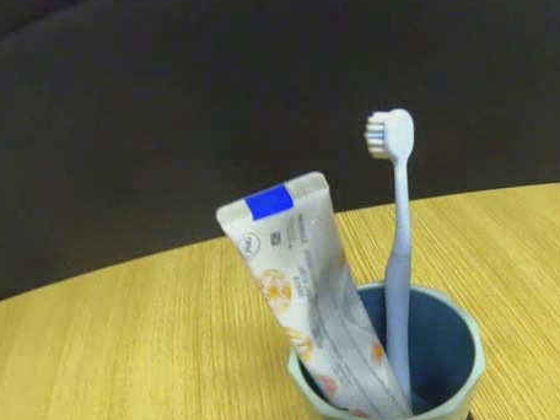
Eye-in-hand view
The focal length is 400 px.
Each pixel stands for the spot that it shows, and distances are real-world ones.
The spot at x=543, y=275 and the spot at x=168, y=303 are 38.5 centimeters apart.
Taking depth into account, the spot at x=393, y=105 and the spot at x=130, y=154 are 21.7 centimeters apart.
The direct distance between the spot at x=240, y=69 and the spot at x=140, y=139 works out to 9.8 centimeters.
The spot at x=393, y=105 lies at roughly 31.0 centimeters from the camera.
